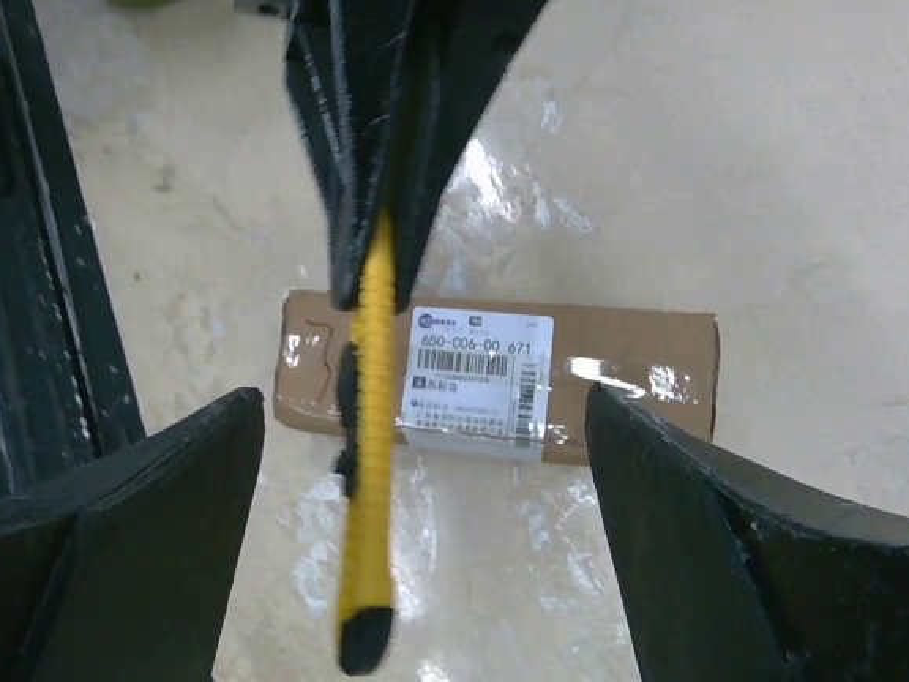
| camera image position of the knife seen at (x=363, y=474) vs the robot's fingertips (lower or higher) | lower |
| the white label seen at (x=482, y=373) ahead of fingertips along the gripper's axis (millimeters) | 109 |
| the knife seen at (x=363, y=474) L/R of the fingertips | left |
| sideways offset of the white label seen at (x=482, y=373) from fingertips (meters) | right: 0.03 |
